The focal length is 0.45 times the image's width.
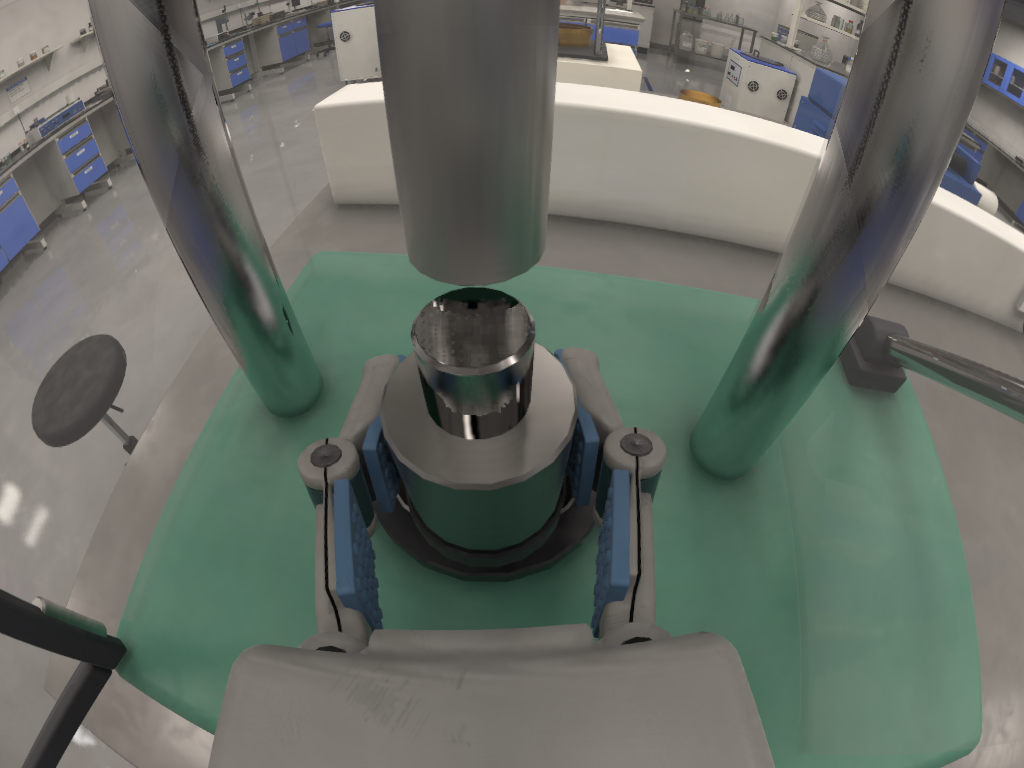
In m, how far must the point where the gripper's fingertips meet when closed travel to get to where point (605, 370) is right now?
0.095

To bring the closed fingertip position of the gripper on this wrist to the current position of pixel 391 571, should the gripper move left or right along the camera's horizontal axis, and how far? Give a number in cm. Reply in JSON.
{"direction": "left", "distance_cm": 3.5}

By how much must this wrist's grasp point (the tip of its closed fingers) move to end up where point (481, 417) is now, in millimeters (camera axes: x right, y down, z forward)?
(3, 0, -43)

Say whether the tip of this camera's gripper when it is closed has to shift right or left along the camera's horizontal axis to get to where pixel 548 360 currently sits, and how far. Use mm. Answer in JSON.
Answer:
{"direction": "right", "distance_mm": 18}

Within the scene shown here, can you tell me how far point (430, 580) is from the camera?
0.497ft

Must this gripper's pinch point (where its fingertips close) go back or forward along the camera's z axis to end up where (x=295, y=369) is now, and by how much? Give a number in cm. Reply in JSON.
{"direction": "forward", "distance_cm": 4.2}

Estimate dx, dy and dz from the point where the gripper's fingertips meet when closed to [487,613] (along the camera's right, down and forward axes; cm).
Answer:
(0.1, 7.2, 0.9)

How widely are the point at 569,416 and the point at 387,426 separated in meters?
0.042

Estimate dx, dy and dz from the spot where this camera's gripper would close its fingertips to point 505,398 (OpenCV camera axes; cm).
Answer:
(0.8, -0.4, -4.5)

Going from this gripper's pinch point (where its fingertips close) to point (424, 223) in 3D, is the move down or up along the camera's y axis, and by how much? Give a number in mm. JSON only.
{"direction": "up", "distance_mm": 38}

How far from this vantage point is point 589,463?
110mm

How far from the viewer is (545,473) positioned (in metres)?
0.100

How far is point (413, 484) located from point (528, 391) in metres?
0.035

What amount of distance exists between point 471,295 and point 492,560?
3.12 inches

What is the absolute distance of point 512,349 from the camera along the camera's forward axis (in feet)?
0.279

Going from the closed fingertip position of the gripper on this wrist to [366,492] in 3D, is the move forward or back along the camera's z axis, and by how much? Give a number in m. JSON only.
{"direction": "back", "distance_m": 0.030}

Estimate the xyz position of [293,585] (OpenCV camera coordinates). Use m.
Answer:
(-0.082, 0.076, 0.147)

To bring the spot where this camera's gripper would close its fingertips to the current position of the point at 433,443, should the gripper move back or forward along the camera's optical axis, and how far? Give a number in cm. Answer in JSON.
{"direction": "back", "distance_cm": 3.6}

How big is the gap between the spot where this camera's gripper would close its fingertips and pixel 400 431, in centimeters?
3.8

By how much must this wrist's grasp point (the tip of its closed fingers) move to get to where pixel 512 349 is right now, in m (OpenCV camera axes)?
(0.009, -0.014, -0.051)
